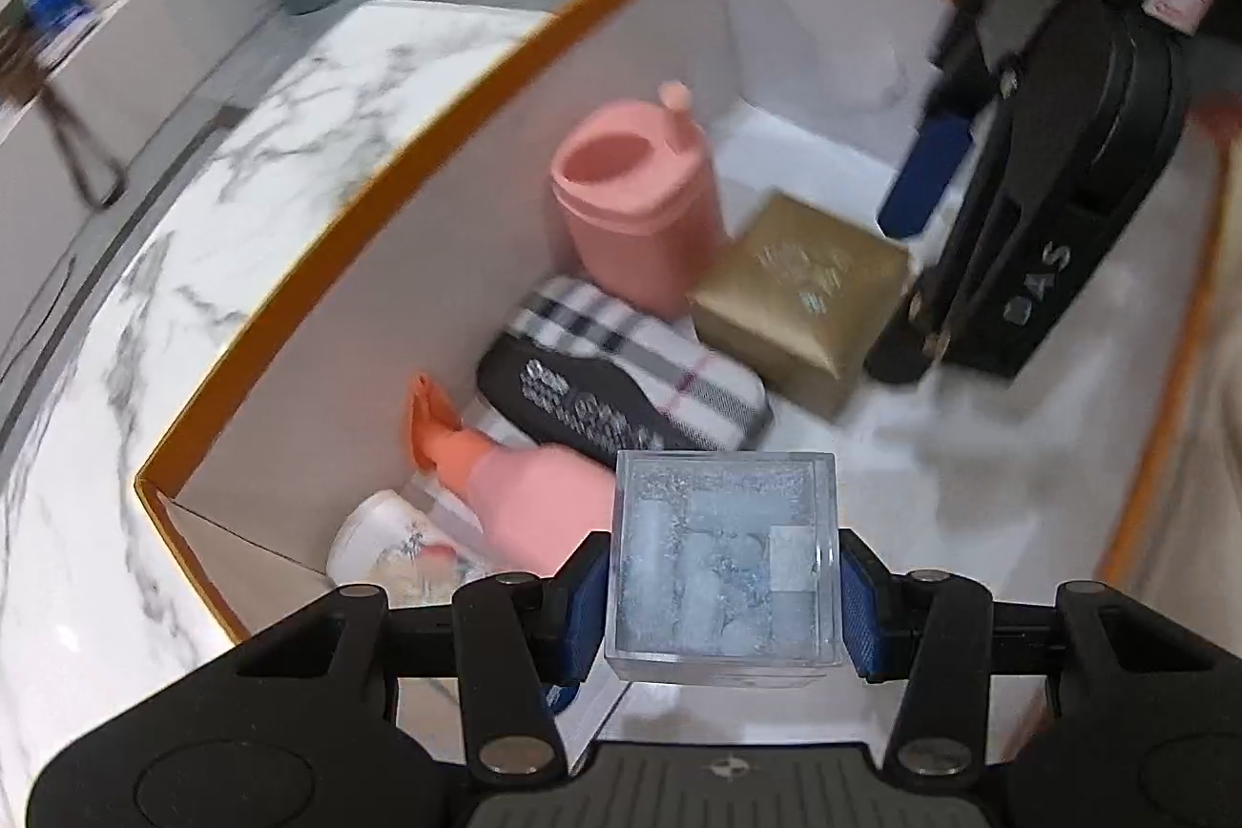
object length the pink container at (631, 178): 8.0 cm
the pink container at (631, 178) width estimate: 5.1 cm
